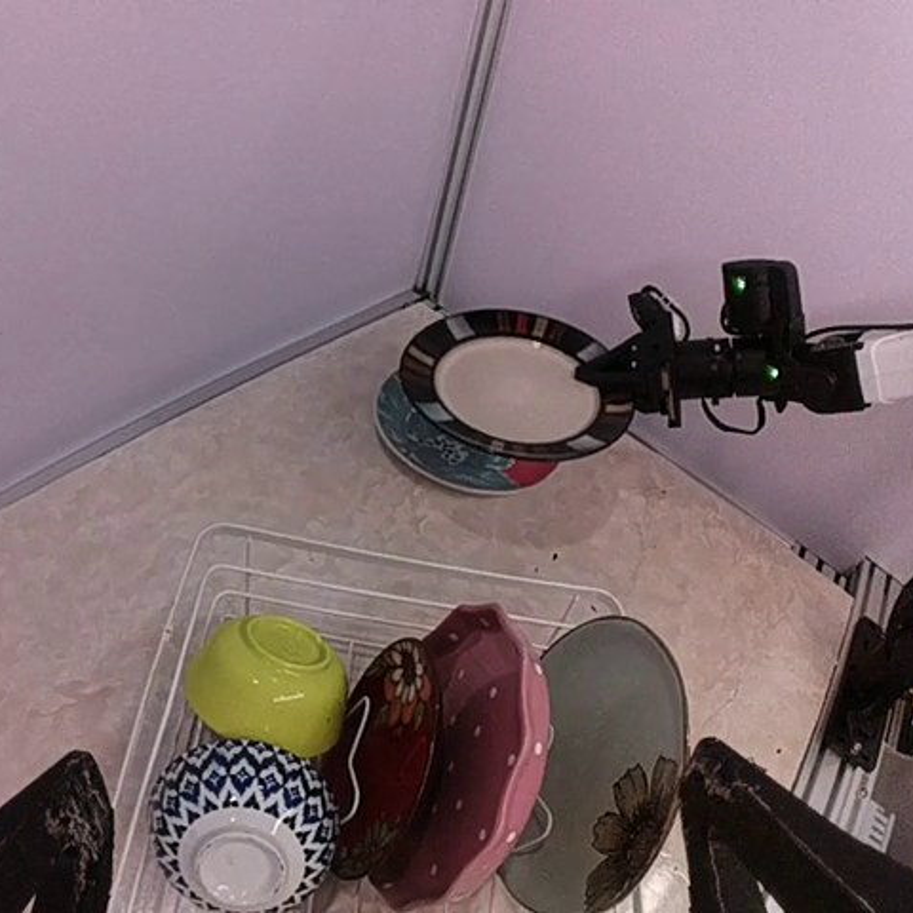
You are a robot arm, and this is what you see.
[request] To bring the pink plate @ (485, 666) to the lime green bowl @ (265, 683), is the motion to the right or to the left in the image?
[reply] left
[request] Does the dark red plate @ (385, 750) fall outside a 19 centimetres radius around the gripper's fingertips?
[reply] yep
